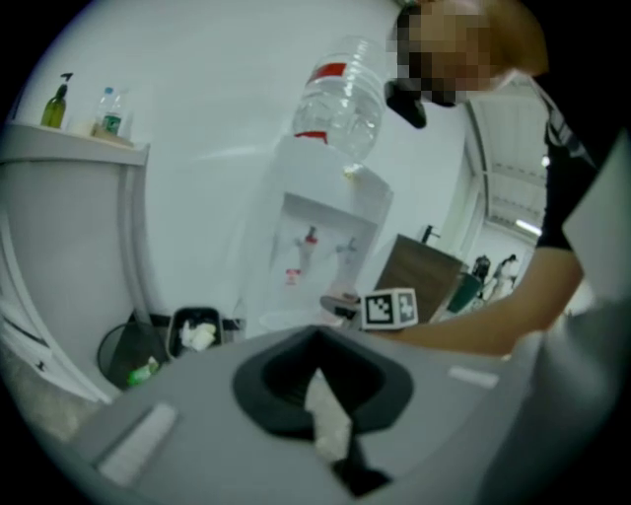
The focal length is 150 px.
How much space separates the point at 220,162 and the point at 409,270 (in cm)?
110.7

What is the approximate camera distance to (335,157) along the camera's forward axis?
0.22m

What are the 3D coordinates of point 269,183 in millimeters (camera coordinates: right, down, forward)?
(-70, -102, 207)

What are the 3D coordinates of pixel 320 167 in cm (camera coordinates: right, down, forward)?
(0.7, -13.7, 22.2)

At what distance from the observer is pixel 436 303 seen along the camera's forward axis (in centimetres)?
69.9

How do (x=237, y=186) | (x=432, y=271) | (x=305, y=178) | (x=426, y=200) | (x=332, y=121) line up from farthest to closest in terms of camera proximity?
(x=426, y=200)
(x=432, y=271)
(x=237, y=186)
(x=332, y=121)
(x=305, y=178)

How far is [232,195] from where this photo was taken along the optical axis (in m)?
0.45

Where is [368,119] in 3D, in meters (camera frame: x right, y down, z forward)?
(0.134, -0.342, 0.298)

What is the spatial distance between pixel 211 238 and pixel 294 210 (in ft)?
1.28

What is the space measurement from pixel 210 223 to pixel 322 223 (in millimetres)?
406

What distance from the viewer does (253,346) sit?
7.3cm

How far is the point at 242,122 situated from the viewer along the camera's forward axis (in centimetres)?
36.4

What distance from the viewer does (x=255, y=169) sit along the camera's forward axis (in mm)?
450

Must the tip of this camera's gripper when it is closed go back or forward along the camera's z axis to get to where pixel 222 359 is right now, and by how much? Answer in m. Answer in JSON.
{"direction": "back", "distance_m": 0.055}

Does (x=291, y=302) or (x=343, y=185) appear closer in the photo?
(x=343, y=185)

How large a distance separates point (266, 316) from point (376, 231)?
344 mm

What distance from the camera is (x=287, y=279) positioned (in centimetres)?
33.5

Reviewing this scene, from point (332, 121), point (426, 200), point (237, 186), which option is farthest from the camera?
point (426, 200)

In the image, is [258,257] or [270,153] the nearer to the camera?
[258,257]

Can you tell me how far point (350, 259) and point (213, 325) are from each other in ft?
2.07

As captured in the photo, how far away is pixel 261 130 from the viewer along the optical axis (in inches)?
15.89

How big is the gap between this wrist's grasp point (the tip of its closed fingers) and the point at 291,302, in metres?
0.28

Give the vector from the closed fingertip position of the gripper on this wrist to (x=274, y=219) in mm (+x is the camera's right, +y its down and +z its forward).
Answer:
(-76, -106, 124)

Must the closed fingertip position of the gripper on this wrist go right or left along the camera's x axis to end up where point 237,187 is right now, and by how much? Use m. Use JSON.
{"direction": "left", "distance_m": 0.277}

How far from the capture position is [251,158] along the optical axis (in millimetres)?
430

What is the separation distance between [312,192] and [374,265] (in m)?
0.85

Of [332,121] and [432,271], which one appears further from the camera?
[432,271]
